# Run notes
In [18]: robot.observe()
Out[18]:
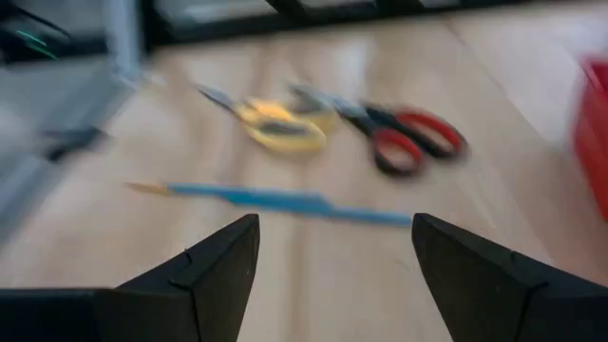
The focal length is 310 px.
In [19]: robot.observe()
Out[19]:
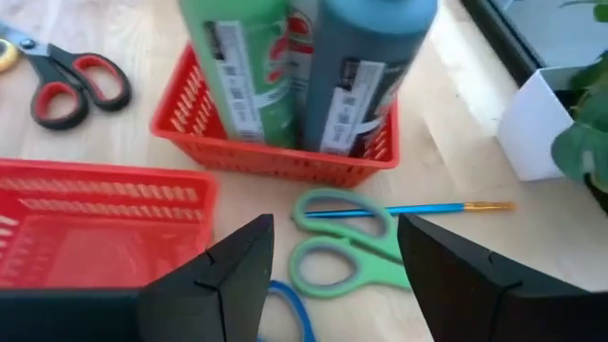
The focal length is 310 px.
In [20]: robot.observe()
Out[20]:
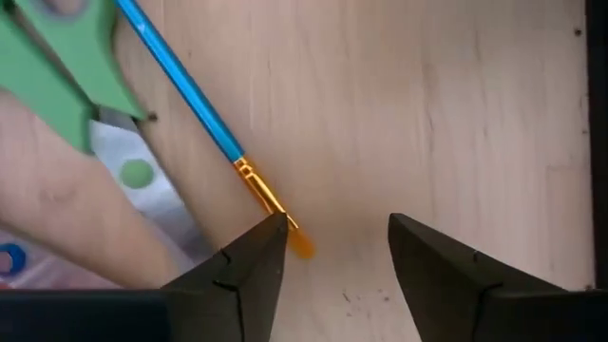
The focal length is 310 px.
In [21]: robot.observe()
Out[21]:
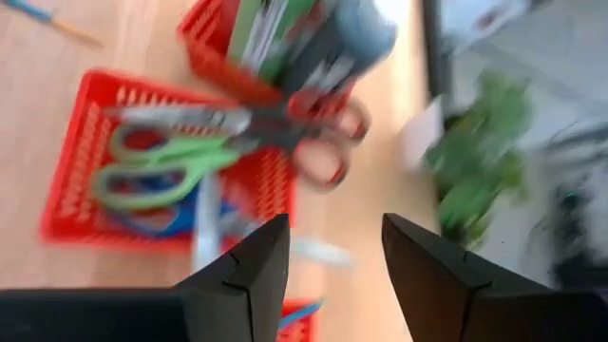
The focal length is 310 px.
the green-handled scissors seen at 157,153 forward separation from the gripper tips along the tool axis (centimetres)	11.8
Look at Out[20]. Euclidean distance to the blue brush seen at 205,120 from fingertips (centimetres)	5.6
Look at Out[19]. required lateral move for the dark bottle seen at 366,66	right
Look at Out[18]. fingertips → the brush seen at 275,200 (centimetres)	12.4
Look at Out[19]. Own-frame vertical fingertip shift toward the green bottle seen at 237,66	up
